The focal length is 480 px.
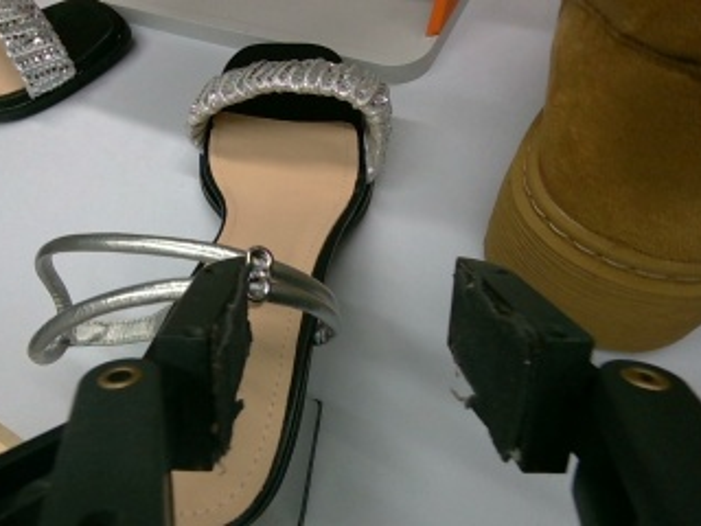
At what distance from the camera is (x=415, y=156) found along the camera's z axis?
9.41 inches

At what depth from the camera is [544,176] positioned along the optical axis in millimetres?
164

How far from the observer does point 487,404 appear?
8.8 cm

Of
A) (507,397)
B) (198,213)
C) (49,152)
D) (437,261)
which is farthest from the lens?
(49,152)

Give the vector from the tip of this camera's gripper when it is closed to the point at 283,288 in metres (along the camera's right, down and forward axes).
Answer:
(-0.015, 0.000, 0.001)

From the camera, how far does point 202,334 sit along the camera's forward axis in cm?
7.1

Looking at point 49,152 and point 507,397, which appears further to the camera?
point 49,152

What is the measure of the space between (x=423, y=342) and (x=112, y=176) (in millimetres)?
184

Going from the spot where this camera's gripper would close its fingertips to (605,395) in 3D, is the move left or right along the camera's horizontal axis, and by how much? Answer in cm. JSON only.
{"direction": "right", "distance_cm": 3.6}

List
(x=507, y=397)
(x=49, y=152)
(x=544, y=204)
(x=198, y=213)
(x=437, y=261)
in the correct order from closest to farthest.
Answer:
(x=507, y=397), (x=544, y=204), (x=437, y=261), (x=198, y=213), (x=49, y=152)

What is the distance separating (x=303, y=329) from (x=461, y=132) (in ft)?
0.48

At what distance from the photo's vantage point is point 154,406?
0.196ft

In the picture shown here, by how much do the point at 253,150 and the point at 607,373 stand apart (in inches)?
7.53

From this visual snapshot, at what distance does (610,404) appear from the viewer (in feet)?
0.22

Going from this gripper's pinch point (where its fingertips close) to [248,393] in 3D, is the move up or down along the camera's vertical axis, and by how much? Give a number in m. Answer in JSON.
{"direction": "down", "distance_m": 0.033}

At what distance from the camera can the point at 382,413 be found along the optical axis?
0.591 ft

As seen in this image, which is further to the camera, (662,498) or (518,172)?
(518,172)

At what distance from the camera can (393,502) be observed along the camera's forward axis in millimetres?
165

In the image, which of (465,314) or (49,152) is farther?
(49,152)

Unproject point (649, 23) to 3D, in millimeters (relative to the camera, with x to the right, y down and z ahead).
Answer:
(69, -56, 117)

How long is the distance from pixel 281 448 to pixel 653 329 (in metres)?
0.13

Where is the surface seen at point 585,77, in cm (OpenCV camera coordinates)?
(6.6, -5.2, 13.9)

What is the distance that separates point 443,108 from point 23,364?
0.24m

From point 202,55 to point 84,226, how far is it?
0.438ft

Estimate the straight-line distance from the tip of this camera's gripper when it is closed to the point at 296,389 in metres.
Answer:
0.04

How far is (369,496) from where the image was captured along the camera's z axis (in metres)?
0.17

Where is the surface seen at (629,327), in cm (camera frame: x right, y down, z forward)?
(9.3, 2.2, 16.7)
